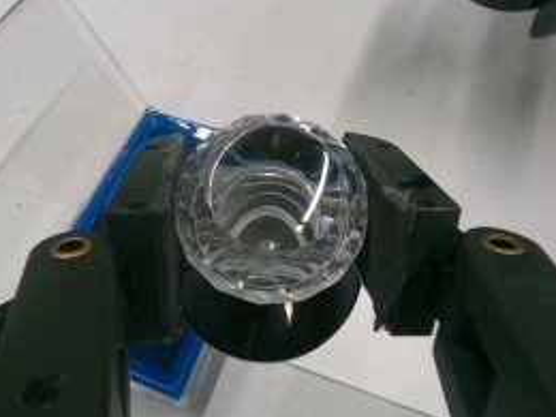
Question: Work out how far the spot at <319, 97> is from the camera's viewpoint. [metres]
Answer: 0.282 metres.

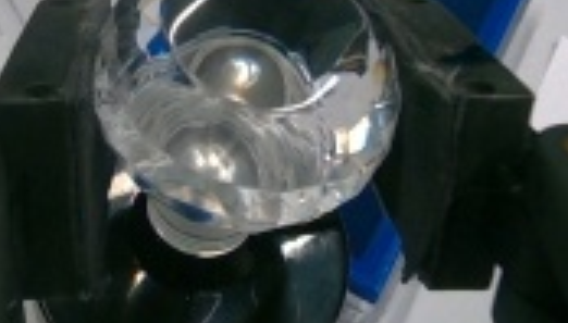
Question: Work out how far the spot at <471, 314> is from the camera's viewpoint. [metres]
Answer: 0.191 metres.

